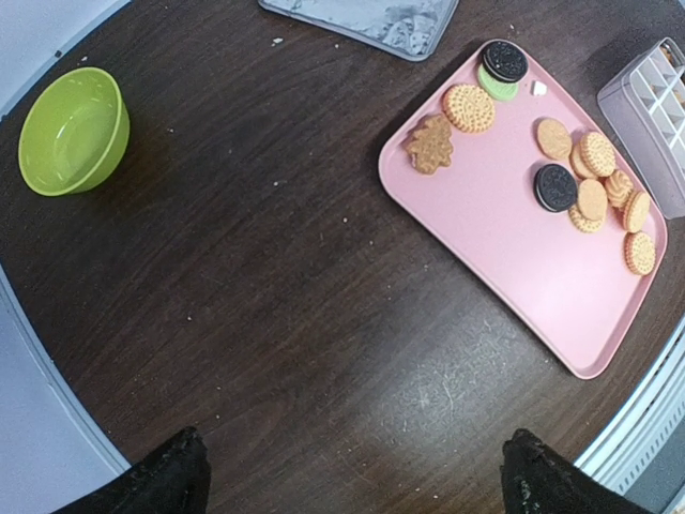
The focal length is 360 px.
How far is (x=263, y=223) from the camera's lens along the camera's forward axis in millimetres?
280

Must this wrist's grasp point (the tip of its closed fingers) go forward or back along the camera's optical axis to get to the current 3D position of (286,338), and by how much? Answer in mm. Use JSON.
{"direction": "forward", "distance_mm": 187}

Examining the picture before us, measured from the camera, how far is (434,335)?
0.29m

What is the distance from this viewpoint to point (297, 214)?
283 mm

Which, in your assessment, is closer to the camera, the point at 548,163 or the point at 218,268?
the point at 218,268

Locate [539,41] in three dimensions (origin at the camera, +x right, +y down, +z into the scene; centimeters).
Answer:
(21.2, -25.5, 31.2)

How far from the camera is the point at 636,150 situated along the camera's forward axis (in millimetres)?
307

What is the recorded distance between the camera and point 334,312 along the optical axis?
11.18 inches

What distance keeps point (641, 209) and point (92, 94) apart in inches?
21.61

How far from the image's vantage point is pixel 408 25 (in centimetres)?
29.5

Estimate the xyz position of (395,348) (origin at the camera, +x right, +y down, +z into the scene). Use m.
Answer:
(0.036, 0.065, 0.288)

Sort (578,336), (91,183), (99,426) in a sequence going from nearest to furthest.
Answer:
(91,183) → (99,426) → (578,336)

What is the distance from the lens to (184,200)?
0.27m

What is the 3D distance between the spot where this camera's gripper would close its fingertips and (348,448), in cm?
21.4

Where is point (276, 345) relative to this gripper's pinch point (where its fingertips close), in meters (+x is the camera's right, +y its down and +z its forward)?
(-0.061, 0.008, 0.186)

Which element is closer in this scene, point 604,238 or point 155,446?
point 155,446

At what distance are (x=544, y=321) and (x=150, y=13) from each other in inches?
19.80

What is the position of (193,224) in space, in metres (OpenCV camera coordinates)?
(-0.130, -0.036, 0.274)

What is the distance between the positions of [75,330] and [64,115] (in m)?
0.20

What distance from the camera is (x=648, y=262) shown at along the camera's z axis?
0.30 metres

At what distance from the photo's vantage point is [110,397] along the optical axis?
26.2 centimetres

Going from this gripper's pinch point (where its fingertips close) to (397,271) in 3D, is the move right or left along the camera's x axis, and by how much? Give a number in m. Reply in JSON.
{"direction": "right", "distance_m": 0.036}

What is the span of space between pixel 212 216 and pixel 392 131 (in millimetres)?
167

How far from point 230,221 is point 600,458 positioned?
46.5 centimetres

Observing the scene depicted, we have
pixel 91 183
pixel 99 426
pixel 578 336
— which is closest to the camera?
pixel 91 183

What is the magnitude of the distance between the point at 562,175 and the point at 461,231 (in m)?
0.12

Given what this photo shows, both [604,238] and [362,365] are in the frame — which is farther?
[604,238]
